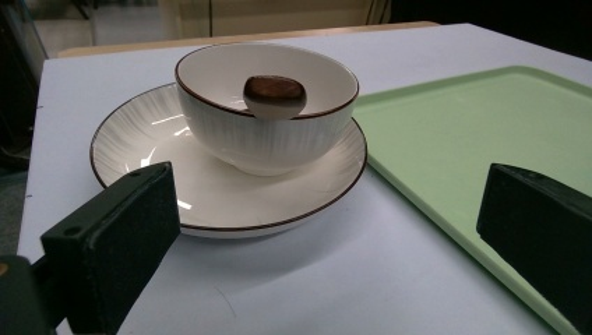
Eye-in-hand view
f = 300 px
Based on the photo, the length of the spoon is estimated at 2.9 cm.
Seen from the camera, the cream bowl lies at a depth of 16.6 cm.
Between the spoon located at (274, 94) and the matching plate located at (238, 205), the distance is 8.7 cm.
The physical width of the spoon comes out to 2.0 cm.
